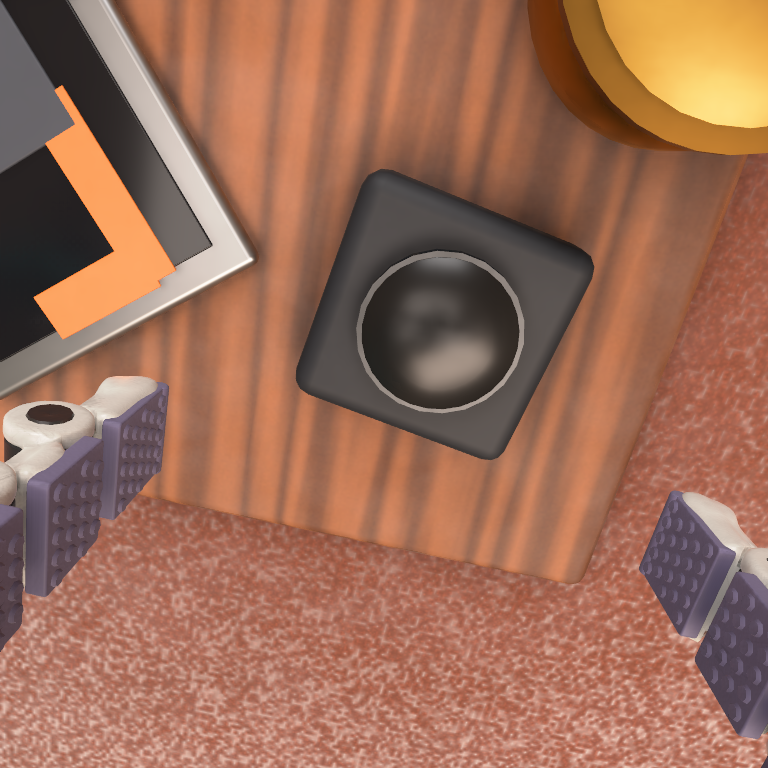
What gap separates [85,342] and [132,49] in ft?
0.376

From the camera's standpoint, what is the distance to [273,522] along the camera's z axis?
302 millimetres

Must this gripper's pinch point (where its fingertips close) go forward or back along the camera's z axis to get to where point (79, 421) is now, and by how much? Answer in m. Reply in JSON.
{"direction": "back", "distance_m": 0.032}

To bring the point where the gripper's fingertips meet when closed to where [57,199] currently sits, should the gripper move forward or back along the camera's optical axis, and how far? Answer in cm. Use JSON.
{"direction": "forward", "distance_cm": 9.5}

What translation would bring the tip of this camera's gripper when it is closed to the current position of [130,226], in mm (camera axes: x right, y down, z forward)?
(-105, -83, 97)

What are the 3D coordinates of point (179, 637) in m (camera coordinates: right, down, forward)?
(-0.112, 0.138, 0.345)

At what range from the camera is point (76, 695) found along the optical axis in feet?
1.191

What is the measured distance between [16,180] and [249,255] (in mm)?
92

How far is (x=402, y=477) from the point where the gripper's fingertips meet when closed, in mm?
141

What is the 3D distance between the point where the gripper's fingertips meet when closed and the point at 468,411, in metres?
0.099

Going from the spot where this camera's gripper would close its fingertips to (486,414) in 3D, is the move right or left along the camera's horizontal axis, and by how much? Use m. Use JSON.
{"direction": "right", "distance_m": 0.033}

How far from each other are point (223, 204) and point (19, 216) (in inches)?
3.17

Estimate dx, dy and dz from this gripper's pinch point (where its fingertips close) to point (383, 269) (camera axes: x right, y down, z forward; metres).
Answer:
(-0.007, -0.063, 0.078)

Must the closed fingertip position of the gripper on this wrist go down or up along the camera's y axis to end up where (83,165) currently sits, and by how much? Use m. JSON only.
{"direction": "up", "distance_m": 0.104}

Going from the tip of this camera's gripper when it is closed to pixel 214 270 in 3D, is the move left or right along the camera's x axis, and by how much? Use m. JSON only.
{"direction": "left", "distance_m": 0.074}

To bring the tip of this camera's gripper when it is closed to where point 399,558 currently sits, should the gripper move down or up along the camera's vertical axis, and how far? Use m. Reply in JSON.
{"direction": "down", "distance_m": 0.066}

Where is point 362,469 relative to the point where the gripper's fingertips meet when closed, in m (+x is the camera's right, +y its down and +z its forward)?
(-0.016, 0.017, 0.140)

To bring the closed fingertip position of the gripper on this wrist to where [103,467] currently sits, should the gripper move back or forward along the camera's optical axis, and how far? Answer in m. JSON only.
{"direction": "back", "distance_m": 0.033}

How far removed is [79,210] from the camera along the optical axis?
24.4 centimetres

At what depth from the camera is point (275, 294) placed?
261 millimetres
